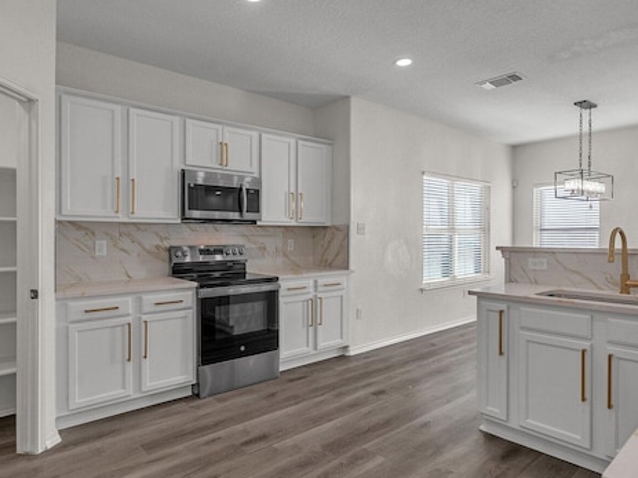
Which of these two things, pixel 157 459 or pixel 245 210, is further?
pixel 245 210

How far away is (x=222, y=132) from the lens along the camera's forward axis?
3777 mm

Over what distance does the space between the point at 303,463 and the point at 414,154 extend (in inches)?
155

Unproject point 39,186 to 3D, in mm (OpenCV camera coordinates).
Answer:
(-1554, -291, 2369)

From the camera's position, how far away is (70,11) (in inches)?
110

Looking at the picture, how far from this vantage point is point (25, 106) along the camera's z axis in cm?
241

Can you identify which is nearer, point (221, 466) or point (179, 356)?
point (221, 466)

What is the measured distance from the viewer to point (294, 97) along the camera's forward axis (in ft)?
15.0

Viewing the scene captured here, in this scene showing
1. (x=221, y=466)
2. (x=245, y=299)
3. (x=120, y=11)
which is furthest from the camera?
(x=245, y=299)

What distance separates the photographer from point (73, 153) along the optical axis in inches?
118

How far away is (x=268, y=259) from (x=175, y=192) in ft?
4.34

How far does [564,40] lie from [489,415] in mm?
2738

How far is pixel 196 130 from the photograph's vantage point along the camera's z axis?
3612mm

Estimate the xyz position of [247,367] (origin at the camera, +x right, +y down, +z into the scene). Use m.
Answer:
(-0.60, 1.06, 3.61)

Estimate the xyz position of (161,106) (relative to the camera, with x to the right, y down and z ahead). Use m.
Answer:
(-1.35, -1.13, 3.70)

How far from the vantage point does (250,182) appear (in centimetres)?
393

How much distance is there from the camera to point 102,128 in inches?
123

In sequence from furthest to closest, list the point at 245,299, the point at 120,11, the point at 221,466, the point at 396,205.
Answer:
1. the point at 396,205
2. the point at 245,299
3. the point at 120,11
4. the point at 221,466

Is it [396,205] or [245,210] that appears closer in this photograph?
[245,210]

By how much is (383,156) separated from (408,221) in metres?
0.86

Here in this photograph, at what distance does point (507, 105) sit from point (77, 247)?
15.0 ft

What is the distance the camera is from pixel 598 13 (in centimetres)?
293

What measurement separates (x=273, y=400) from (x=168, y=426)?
80 centimetres
